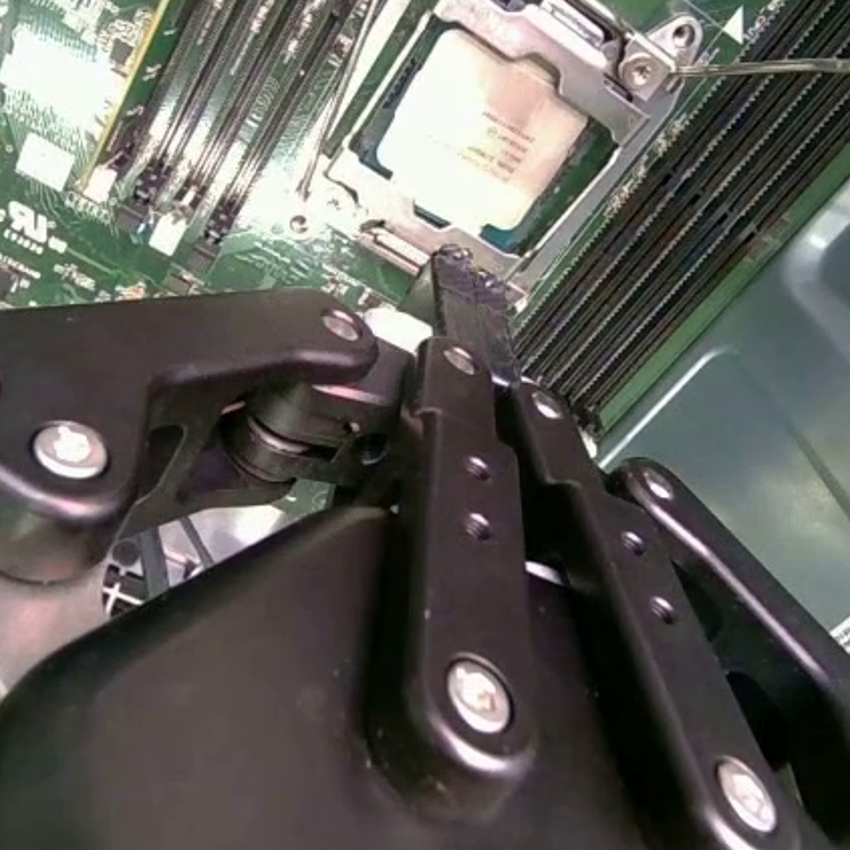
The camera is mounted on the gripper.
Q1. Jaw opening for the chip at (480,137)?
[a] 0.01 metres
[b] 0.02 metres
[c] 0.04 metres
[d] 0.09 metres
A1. c

